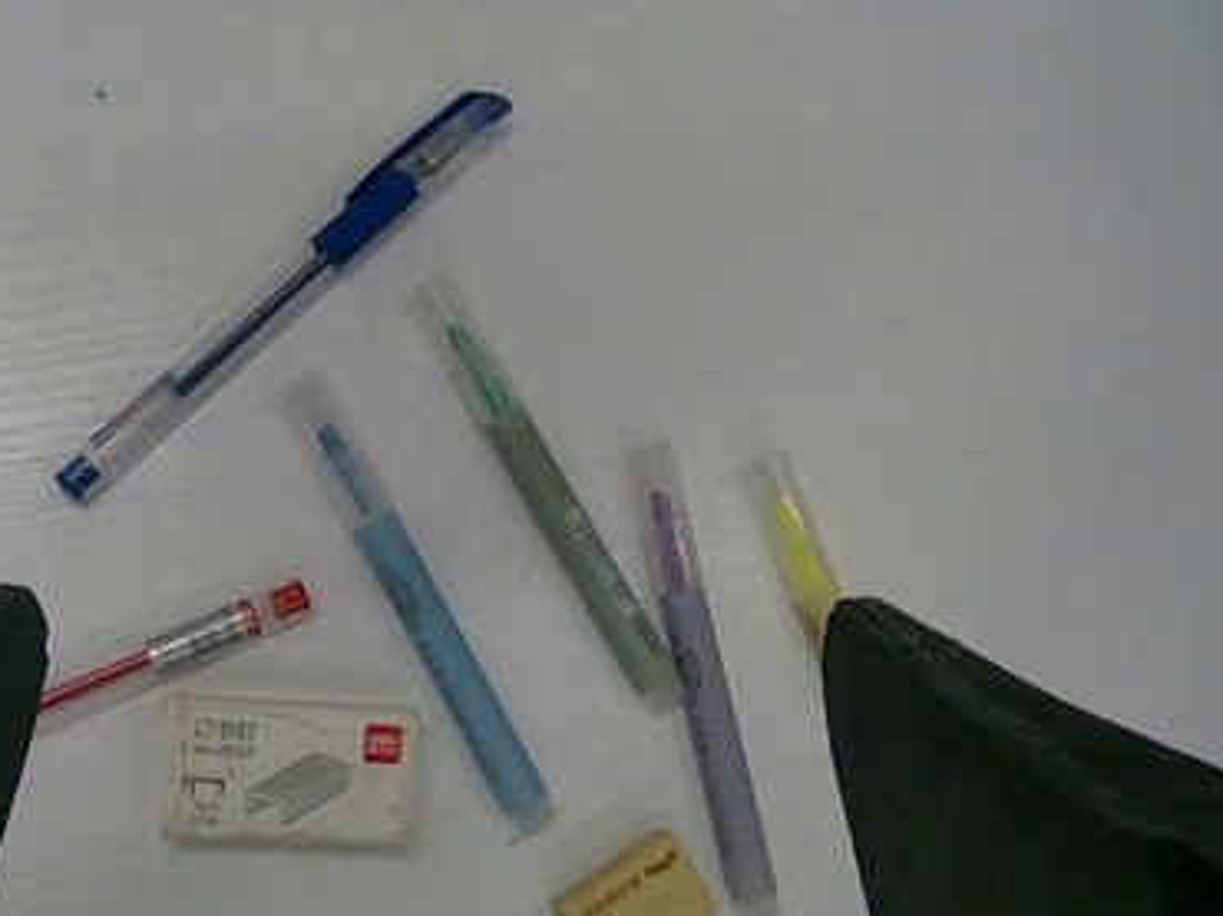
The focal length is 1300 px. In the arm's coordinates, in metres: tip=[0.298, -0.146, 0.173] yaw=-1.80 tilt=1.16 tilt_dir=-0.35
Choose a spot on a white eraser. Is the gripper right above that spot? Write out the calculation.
White eraser: pixel (276, 772)
Going straight down, the gripper lands at: (274, 707)
Error right in the image ≈ 0.001 m
Error up in the image ≈ -0.014 m
Image right, in the arm's axes = (cos(yaw), sin(yaw)) = (cos(-1.80), sin(-1.80)) = (-0.227, -0.974)
Image up, in the arm's axes = (-sin(yaw), cos(yaw)) = (0.974, -0.227)
Move = error right × image right + error up × image up = 0.001 × (-0.227, -0.974) + (-0.014) × (0.974, -0.227) = (-0.014, 0.002) m
New position = tip + move = (0.298, -0.146) + (-0.014, 0.002) = (0.284, -0.144) m
Length of the move = √((-0.014)² + 0.002²) = 0.014 m
Lined up (within 0.02 m)? 0.014 < 0.02, so yes
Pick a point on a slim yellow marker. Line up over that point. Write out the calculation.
Slim yellow marker: pixel (775, 497)
Going straight down, the gripper lands at: (274, 707)
Error right in the image ≈ 0.128 m
Error up in the image ≈ 0.057 m
Image right, in the arm's axes = (cos(yaw), sin(yaw)) = (cos(-1.80), sin(-1.80)) = (-0.227, -0.974)
Image up, in the arm's axes = (-sin(yaw), cos(yaw)) = (0.974, -0.227)
Move = error right × image right + error up × image up = 0.128 × (-0.227, -0.974) + 0.057 × (0.974, -0.227) = (0.026, -0.138) m
New position = tip + move = (0.298, -0.146) + (0.026, -0.138) = (0.324, -0.284) m
Length of the move = √(0.026² + (-0.138)²) = 0.140 m
Lined up before the move (within 0.02 m)? 0.140 ≥ 0.02, so no
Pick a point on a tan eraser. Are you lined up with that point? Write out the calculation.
Tan eraser: pixel (642, 904)
Going straight down, the gripper lands at: (274, 707)
Error right in the image ≈ 0.086 m
Error up in the image ≈ -0.043 m
Image right, in the arm's axes = (cos(yaw), sin(yaw)) = (cos(-1.80), sin(-1.80)) = (-0.227, -0.974)
Image up, in the arm's axes = (-sin(yaw), cos(yaw)) = (0.974, -0.227)
Move = error right × image right + error up × image up = 0.086 × (-0.227, -0.974) + (-0.043) × (0.974, -0.227) = (-0.061, -0.074) m
New position = tip + move = (0.298, -0.146) + (-0.061, -0.074) = (0.237, -0.220) m
Length of the move = √((-0.061)² + (-0.074)²) = 0.096 m
Lined up (within 0.02 m)? 0.096 ≥ 0.02, so no
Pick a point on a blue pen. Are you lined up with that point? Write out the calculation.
Blue pen: pixel (424, 160)
Going straight down, the gripper lands at: (274, 707)
Error right in the image ≈ 0.032 m
Error up in the image ≈ 0.137 m
Image right, in the arm's axes = (cos(yaw), sin(yaw)) = (cos(-1.80), sin(-1.80)) = (-0.227, -0.974)
Image up, in the arm's axes = (-sin(yaw), cos(yaw)) = (0.974, -0.227)
Move = error right × image right + error up × image up = 0.032 × (-0.227, -0.974) + 0.137 × (0.974, -0.227) = (0.126, -0.062) m
New position = tip + move = (0.298, -0.146) + (0.126, -0.062) = (0.424, -0.208) m
Length of the move = √(0.126² + (-0.062)²) = 0.140 m
Lined up (within 0.02 m)? 0.140 ≥ 0.02, so no
